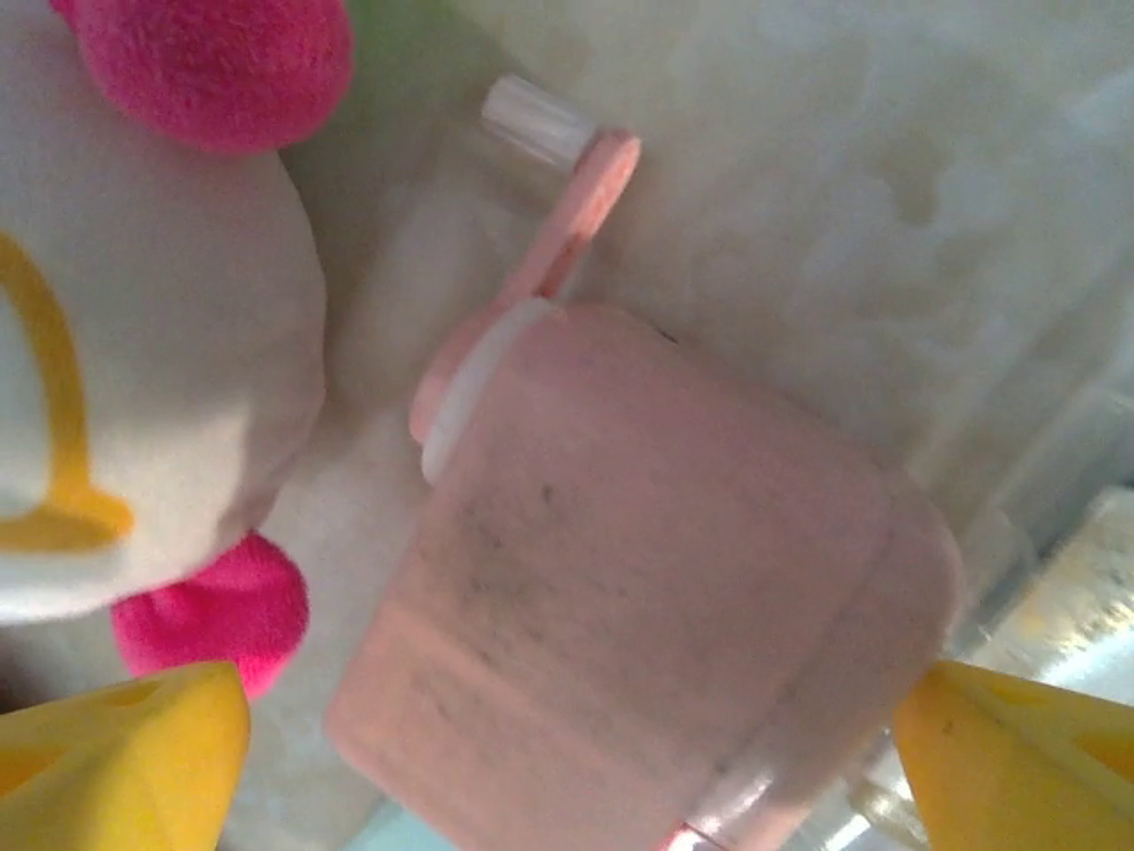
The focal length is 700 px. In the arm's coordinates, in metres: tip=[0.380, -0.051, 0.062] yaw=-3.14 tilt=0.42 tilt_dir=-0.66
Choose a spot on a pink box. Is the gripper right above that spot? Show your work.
Pink box: pixel (656, 568)
Spot straight below the gripper: (572, 696)
Gap right in the image ≈ 0.012 m
Gap up in the image ≈ 0.022 m
Image right, in the arm's axes = (cos(yaw), sin(yaw)) = (cos(-3.14), sin(-3.14)) = (-1.000, -0.002)
Image up, in the arm's axes = (-sin(yaw), cos(yaw)) = (0.002, -1.000)
Move = gap right × image right + gap up × image up = 0.012 × (-1.000, -0.002) + 0.022 × (0.002, -1.000) = (-0.012, -0.022) m
Target = tip + move = (0.380, -0.051) + (-0.012, -0.022) = (0.368, -0.073) m
Distance to move = √((-0.012)² + (-0.022)²) = 0.025 m
Lined up (within 0.02 m)? 0.025 ≥ 0.02, so no
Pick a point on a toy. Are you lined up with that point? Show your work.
Toy: pixel (142, 355)
Spot straight below the gripper: (572, 696)
Gap right in the image ≈ -0.058 m
Gap up in the image ≈ 0.045 m
Image right, in the arm's axes = (cos(yaw), sin(yaw)) = (cos(-3.14), sin(-3.14)) = (-1.000, -0.002)
Image up, in the arm's axes = (-sin(yaw), cos(yaw)) = (0.002, -1.000)
Move = gap right × image right + gap up × image up = -0.058 × (-1.000, -0.002) + 0.045 × (0.002, -1.000) = (0.058, -0.045) m
Target = tip + move = (0.380, -0.051) + (0.058, -0.045) = (0.438, -0.096) m
Distance to move = √(0.058² + (-0.045)²) = 0.073 m
Lined up (within 0.02 m)? 0.073 ≥ 0.02, so no
